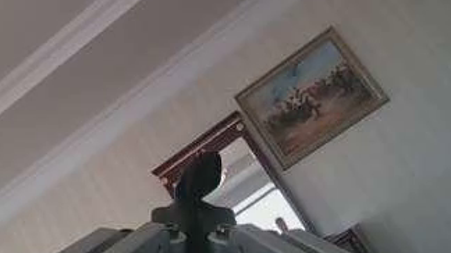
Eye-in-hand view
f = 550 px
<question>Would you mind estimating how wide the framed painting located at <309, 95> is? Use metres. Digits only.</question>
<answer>0.812</answer>
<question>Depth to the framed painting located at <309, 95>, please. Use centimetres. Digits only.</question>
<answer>348.0</answer>
